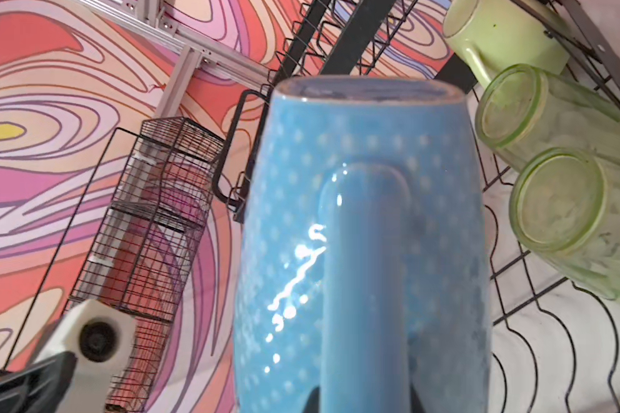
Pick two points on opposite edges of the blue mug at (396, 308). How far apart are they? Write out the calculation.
Real size ~ 6.4 cm
Opposite edges: (235, 308), (487, 308)
Apparent size = 487 - 235 = 252 px
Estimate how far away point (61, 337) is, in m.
0.21
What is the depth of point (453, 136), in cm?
9.9
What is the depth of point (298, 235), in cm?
9.6
